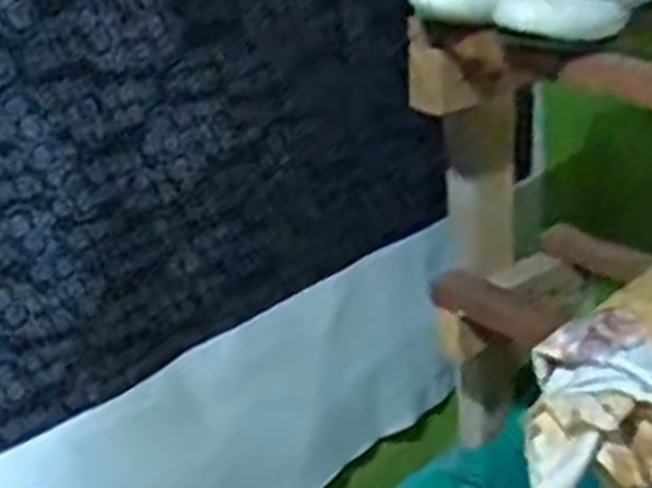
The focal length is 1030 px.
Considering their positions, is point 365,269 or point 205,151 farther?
point 365,269

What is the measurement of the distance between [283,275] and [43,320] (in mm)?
245

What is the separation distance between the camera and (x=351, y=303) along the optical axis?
1.08 metres

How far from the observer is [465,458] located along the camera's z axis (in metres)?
1.12

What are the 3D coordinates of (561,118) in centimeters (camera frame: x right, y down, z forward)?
(33.1, -17.7, 143.2)

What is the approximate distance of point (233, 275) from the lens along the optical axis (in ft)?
3.00

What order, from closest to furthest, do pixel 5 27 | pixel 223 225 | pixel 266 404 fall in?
1. pixel 5 27
2. pixel 223 225
3. pixel 266 404

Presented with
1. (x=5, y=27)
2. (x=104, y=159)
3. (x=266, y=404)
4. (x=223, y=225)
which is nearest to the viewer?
(x=5, y=27)

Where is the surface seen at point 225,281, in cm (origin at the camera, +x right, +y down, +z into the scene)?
(-8.6, 3.3, 91.0)

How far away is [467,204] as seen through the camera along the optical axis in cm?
100.5

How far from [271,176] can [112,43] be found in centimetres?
20.2

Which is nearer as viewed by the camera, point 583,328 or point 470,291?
point 583,328

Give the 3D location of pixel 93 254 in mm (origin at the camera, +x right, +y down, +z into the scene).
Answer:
(-172, 9, 799)

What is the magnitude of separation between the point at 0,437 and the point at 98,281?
13.4 centimetres

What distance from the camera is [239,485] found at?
3.471 feet

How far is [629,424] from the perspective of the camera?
0.73m

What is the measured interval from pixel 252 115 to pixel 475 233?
273mm

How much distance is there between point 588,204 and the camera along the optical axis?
4.882 ft

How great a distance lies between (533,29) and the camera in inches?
28.63

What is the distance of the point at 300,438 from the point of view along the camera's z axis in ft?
3.58

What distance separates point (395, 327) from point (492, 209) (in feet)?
0.60

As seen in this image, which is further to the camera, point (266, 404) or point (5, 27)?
point (266, 404)

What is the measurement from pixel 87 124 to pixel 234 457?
1.405 ft
